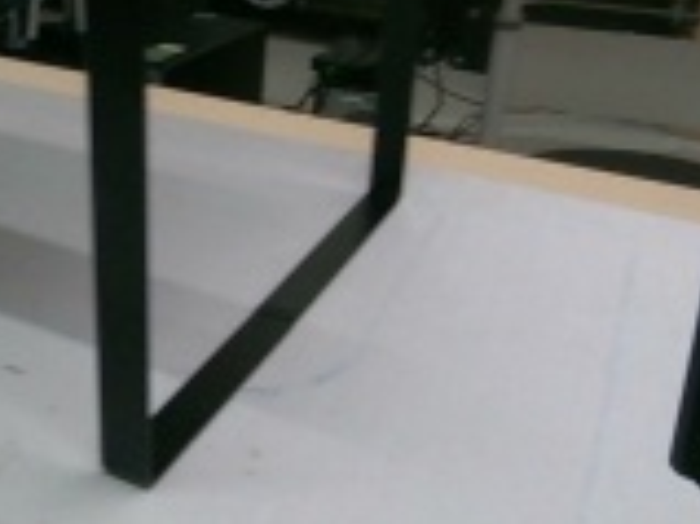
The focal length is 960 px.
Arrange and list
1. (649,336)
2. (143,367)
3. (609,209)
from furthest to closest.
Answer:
(609,209), (649,336), (143,367)

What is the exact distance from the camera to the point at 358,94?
169.7cm

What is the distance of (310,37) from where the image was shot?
3116 mm

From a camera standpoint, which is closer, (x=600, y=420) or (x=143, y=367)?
(x=143, y=367)

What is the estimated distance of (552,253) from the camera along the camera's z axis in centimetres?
39.0

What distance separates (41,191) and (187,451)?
177 millimetres

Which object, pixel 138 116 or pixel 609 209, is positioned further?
pixel 609 209

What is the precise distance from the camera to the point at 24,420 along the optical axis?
259mm

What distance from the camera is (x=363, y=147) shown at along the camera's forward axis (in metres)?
0.469

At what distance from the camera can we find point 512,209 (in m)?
0.421

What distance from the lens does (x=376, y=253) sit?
14.77 inches

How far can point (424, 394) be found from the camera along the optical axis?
0.976ft

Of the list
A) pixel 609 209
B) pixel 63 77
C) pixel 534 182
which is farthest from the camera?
pixel 63 77

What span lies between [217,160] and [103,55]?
244mm

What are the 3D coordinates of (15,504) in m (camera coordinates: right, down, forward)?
(-0.083, 0.061, 0.231)

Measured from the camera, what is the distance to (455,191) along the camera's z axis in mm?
431

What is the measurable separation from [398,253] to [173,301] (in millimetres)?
94

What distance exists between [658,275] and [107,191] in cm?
24.0

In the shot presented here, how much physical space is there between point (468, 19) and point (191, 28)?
1105 millimetres

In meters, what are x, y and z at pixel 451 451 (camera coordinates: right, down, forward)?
(0.026, 0.051, 0.276)

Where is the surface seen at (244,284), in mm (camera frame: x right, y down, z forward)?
(-38, 8, 340)

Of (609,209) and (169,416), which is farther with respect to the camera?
(609,209)

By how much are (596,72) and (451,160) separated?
129.0 cm
